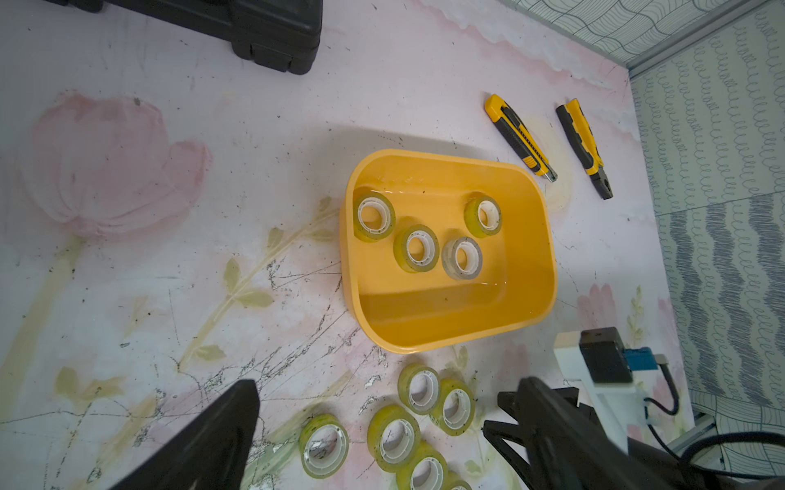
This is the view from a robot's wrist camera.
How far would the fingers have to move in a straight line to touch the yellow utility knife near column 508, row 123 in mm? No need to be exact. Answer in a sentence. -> I estimate 396 millimetres.
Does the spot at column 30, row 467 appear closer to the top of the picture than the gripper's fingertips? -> No.
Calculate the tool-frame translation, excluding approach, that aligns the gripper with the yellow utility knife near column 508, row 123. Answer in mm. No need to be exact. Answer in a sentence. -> Shift 171 millimetres right and 49 millimetres up.
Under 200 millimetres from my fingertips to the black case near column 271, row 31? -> no
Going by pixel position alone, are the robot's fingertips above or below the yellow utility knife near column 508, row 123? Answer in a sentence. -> The robot's fingertips appear below the yellow utility knife near column 508, row 123 in the picture.
